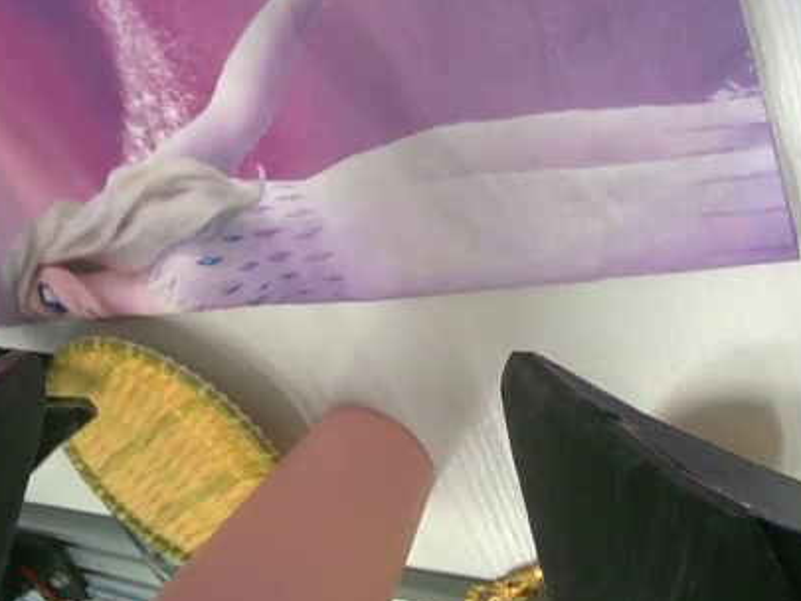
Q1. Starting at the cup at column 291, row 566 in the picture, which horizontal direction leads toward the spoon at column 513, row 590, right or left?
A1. Right.

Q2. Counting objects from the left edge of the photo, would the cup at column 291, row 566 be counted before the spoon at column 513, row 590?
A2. Yes.

